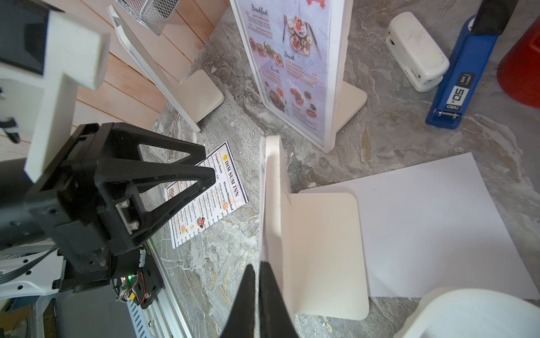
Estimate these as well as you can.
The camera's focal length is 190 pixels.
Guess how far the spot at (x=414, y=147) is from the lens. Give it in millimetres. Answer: Its depth is about 254 millimetres.
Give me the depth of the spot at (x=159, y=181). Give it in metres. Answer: Looks like 0.138 metres.
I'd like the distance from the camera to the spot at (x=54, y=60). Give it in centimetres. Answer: The spot at (x=54, y=60) sits about 9.8 centimetres away.
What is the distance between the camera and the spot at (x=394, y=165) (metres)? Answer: Roughly 0.259 metres from the viewpoint.
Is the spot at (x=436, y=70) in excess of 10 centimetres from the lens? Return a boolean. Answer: True
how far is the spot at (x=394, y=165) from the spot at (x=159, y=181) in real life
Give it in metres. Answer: About 0.287 metres.
